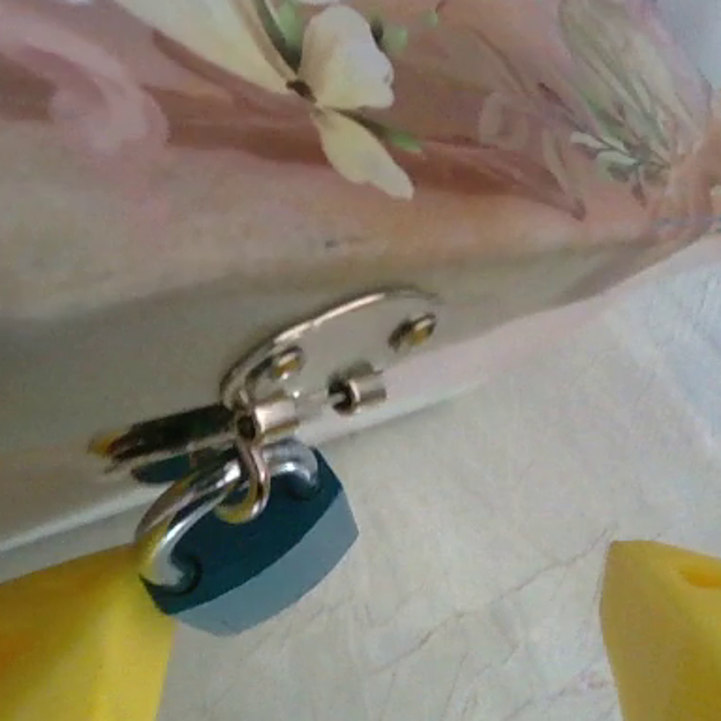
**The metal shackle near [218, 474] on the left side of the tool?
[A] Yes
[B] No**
A

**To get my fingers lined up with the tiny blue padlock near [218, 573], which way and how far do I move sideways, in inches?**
left by 0.7 in

